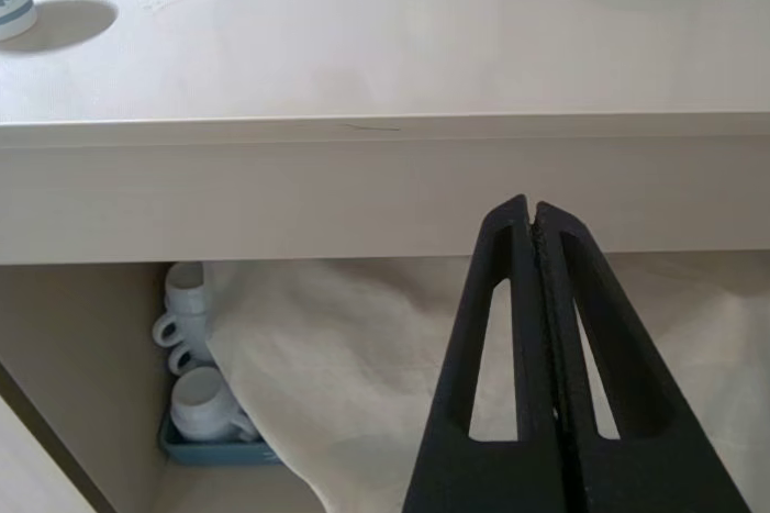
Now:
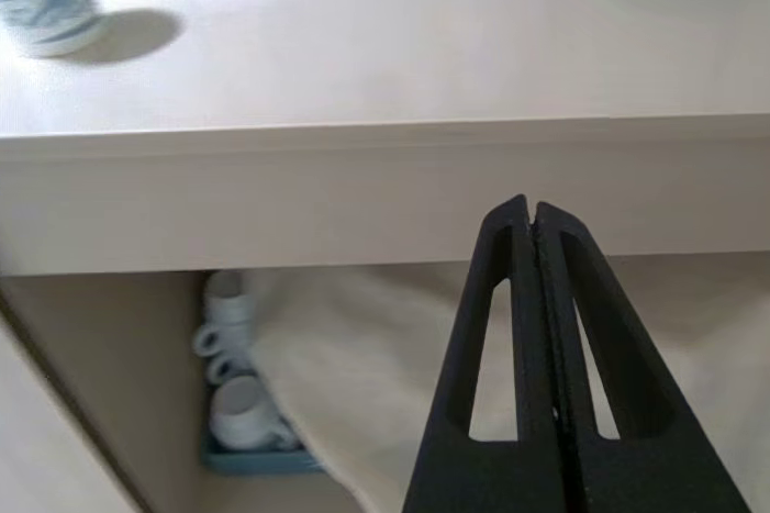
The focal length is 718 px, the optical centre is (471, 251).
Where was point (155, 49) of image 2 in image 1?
[88, 39]
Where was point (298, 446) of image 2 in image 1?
[257, 438]
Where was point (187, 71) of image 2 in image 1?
[118, 63]
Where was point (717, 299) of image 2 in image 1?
[676, 297]
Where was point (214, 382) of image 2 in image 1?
[175, 373]
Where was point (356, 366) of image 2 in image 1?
[313, 359]
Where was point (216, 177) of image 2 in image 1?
[143, 171]
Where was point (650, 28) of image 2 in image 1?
[593, 23]
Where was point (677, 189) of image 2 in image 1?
[611, 189]
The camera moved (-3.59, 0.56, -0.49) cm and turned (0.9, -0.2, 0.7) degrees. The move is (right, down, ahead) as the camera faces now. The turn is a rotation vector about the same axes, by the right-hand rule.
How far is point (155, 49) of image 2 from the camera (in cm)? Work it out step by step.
Same point in image 1: (88, 39)
Lens distortion: small
Corrected for the turn = (88, 39) rotated by (-0.9, 0.2, -0.7) degrees = (90, 56)
Shift in x = 90 − 155 = -65 px
Pixels from centre = 90 − 471 = -381 px
Depth = (focal length × move right − pixels from centre × move ahead) ÷ shift = (718 × (-3.59) − (-381) × (-0.49)) ÷ (-65) = (-2577.62 − 186.69) ÷ (-65) = -2764.31 ÷ (-65) = 42.5 cm
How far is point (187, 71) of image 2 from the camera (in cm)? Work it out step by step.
Same point in image 1: (118, 63)
Lens distortion: small
Corrected for the turn = (118, 63) rotated by (-0.9, 0.2, -0.7) degrees = (120, 80)
Shift in x = 120 − 187 = -67 px
Pixels from centre = 120 − 471 = -351 px
Depth = (focal length × move right − pixels from centre × move ahead) ÷ shift = (718 × (-3.59) − (-351) × (-0.49)) ÷ (-67) = (-2577.62 − 171.99) ÷ (-67) = -2749.61 ÷ (-67) = 41.0 cm
